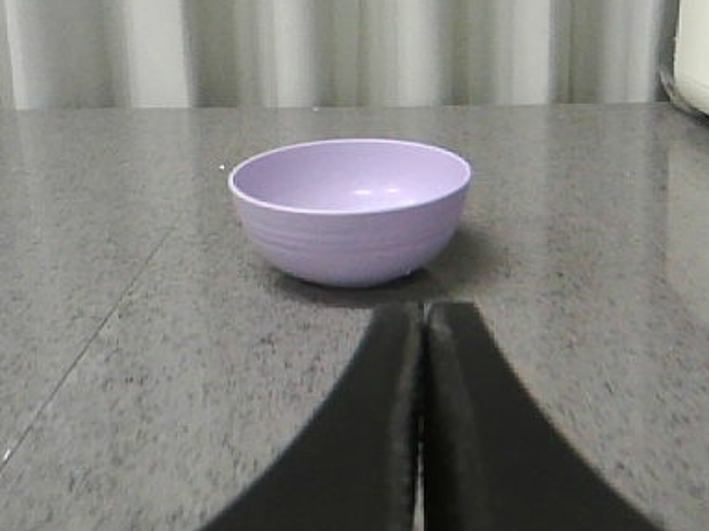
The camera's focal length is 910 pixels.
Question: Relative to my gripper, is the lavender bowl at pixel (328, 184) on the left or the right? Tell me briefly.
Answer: Left, judging by the image.

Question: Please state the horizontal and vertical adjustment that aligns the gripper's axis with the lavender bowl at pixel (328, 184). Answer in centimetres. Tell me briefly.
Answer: Go 5.8 centimetres to the left and 15.4 centimetres down.

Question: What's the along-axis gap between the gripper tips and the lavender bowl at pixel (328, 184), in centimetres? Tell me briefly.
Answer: Estimated 40.8 centimetres.

